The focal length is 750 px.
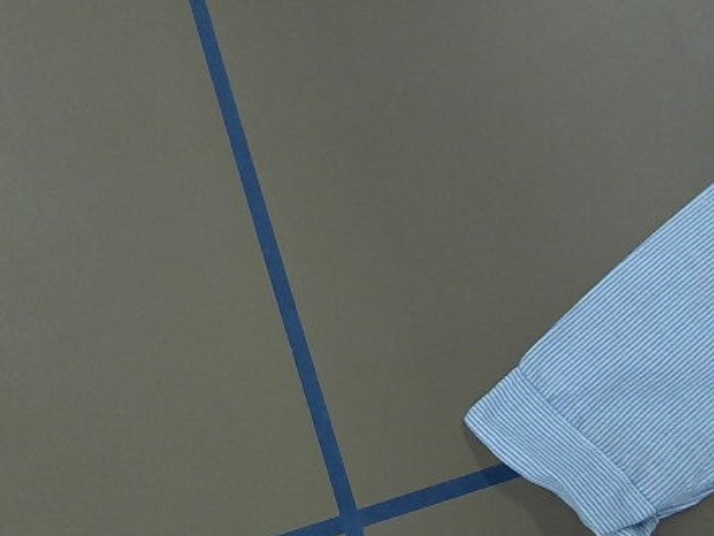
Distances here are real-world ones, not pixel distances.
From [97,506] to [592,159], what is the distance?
1.166 ft

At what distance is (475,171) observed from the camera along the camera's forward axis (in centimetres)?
45.8

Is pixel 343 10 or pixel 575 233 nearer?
pixel 575 233

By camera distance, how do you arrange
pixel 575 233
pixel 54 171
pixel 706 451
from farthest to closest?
pixel 54 171, pixel 575 233, pixel 706 451

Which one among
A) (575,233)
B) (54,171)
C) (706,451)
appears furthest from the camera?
(54,171)

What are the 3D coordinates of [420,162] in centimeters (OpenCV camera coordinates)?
(3.9, -6.4, 46.2)

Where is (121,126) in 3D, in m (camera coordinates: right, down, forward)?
(-0.147, -0.088, 0.481)

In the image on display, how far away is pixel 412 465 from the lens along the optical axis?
421 mm

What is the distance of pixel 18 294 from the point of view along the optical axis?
461 mm

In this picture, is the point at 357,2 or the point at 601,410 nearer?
the point at 601,410

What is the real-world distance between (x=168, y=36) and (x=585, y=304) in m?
0.310

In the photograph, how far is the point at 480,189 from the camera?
0.456m

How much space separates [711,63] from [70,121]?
0.401 metres

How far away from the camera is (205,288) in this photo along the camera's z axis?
45.3 cm

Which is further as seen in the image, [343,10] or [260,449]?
[343,10]

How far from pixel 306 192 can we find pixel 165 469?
7.20 inches

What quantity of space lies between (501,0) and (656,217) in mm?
168

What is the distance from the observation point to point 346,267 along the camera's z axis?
1.478 feet

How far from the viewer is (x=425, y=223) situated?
453mm

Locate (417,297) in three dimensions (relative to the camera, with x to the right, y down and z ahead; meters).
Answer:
(0.036, 0.018, 0.443)

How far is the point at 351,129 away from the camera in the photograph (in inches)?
18.51

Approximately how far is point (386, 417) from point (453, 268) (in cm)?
9.6

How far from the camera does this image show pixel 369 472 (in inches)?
16.61
